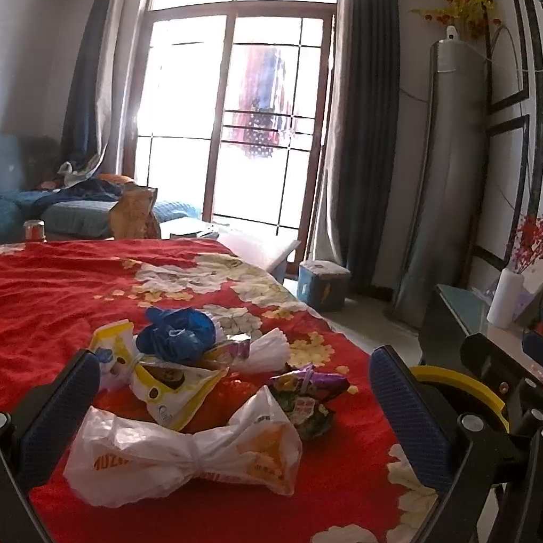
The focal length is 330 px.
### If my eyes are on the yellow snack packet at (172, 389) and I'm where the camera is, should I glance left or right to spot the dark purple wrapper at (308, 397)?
right

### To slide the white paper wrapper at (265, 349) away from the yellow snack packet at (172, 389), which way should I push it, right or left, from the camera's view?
right

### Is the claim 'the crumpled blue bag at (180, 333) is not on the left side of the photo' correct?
no

